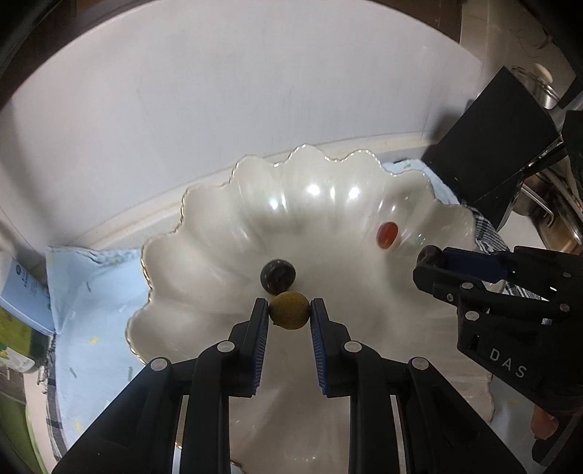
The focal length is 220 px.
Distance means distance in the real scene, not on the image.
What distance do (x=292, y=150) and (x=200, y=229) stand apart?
13.1 centimetres

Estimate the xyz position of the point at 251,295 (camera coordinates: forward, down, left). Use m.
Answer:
(0.181, 0.039, 0.031)

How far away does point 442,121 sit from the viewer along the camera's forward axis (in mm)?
283

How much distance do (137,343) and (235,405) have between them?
7.1 centimetres

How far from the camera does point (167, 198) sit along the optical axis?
0.202 m

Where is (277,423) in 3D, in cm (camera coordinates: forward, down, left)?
(11.1, 11.3, 0.7)

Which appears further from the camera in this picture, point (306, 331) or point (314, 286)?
point (314, 286)

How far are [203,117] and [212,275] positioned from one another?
5.42 inches

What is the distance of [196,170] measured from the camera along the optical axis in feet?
0.650

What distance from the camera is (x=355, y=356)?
0.071m

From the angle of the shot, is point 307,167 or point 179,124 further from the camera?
point 307,167

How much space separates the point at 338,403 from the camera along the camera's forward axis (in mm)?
126

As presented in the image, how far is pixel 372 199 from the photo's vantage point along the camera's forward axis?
0.213 m

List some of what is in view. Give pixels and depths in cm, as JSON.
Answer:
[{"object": "small brown fruit", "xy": [290, 311], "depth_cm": 11.4}, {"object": "white bowl", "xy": [219, 218], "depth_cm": 18.8}, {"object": "dark fruit", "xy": [278, 274], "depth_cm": 17.1}]

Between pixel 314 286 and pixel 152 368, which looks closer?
pixel 152 368

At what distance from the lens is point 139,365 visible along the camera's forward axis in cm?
14.6

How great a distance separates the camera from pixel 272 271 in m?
0.171

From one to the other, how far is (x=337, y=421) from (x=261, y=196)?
0.197m
